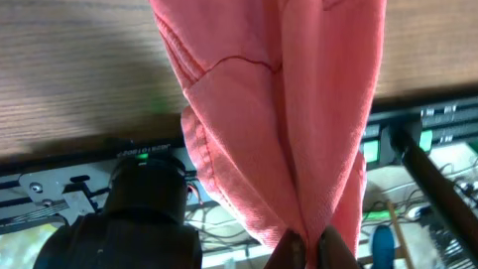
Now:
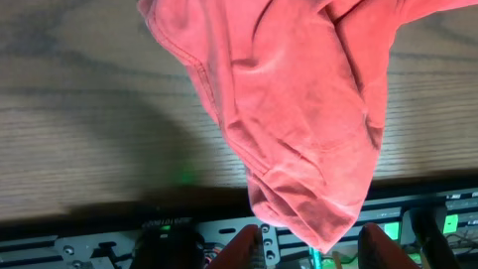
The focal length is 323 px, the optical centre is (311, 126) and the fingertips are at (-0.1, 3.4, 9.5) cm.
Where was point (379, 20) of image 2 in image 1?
out of view
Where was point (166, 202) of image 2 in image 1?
[139, 134]
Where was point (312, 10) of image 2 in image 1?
out of view
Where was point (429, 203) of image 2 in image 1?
[406, 119]
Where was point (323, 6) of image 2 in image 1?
out of view
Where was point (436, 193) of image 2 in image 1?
[412, 107]
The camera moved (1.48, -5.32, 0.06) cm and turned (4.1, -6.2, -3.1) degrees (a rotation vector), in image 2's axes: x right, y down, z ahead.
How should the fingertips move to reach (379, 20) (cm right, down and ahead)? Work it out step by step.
Match in image 1: out of view, so can't triangulate
Depth ≈ 23.7 cm
Right of the camera = (x - centre x) · depth / focal length = (379 - 311) · 23.7 / 323 = 5.0 cm
Down from the camera = (y - centre y) · depth / focal length = (20 - 126) · 23.7 / 323 = -7.8 cm
From the fingertips = (right, down, depth) - fingertips = (5.0, -7.8, 23.7) - (-0.1, 3.4, 9.5) = (5.1, -11.2, 14.2) cm
Between the fingers? no
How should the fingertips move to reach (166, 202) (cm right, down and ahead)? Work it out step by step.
Match in image 1: (139, 134)
Lens distortion: small
With the camera's turn undone = (139, 134) rotated by (-4.1, 6.2, 3.1) degrees = (180, 148)
Disparity in y = 148 - 202 = -54 px
Pixels from centre = 148 - 126 = 22 px
Depth = (focal length · move down - pixels from centre · move ahead) / disparity = (323 · (-5.32) - 22 · 0.06) / (-54) = (-1718.36 - 1.32) / (-54) = -1719.68 / (-54) = 31.8 cm
Right of the camera ≈ -14.5 cm
Down from the camera ≈ 7.6 cm
From the fingertips = (right, down, depth) - fingertips = (-14.5, 7.6, 31.8) - (-0.1, 3.4, 9.5) = (-14.4, 4.2, 22.3) cm
Between the fingers? no
